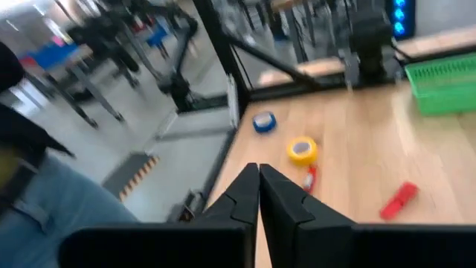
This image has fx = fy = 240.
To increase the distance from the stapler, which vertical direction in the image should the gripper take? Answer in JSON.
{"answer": "up"}
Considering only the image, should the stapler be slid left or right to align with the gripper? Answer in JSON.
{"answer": "left"}
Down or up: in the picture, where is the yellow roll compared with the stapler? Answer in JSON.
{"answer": "up"}
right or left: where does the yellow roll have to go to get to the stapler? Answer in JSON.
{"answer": "right"}
